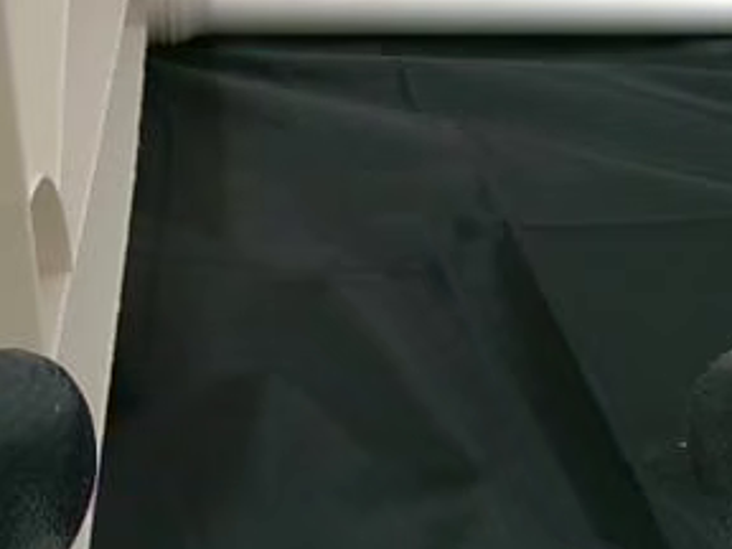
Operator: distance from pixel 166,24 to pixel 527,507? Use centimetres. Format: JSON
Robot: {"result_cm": 37.6}
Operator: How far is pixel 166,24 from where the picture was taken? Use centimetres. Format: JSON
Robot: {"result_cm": 53.7}
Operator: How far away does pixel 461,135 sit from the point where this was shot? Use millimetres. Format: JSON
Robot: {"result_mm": 456}
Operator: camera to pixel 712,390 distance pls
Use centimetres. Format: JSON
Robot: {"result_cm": 10.2}
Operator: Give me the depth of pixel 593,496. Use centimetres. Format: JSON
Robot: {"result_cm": 24.5}
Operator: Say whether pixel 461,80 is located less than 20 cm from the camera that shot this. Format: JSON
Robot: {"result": false}
